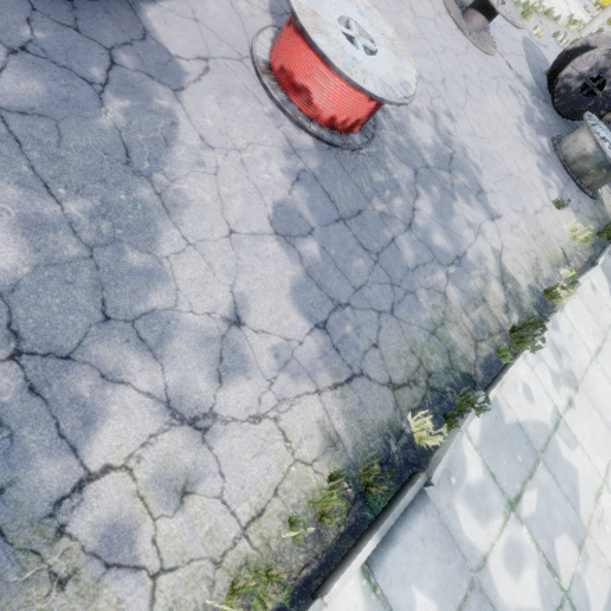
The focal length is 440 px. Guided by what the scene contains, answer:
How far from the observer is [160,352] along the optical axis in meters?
3.33

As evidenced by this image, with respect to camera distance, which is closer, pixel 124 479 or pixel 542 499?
pixel 124 479

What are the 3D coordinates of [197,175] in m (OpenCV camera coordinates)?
(-1.03, -1.25, 4.23)

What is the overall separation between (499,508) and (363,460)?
1.90 meters

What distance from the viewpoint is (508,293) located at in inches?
267

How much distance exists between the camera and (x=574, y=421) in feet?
20.7

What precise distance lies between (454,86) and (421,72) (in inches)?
44.6

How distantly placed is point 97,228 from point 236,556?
2602 millimetres

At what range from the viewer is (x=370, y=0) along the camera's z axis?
8497 millimetres

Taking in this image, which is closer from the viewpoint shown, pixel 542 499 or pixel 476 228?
pixel 542 499

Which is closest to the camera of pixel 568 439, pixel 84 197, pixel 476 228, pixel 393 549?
pixel 84 197

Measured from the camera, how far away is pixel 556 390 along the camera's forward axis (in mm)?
6381

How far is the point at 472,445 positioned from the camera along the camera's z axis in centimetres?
489

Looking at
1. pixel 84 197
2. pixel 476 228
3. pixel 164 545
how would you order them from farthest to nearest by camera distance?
pixel 476 228 → pixel 84 197 → pixel 164 545

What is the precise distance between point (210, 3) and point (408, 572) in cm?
659

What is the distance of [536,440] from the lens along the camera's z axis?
18.4ft

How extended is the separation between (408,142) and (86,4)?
465 centimetres

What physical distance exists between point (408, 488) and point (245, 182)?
10.9 ft

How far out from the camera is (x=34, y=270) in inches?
121

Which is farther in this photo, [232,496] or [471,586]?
[471,586]

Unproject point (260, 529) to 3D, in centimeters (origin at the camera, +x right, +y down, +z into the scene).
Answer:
(-32, 160, 322)

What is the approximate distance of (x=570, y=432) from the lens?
6.13m

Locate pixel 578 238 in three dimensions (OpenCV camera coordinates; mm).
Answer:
(5670, -1406, 9187)
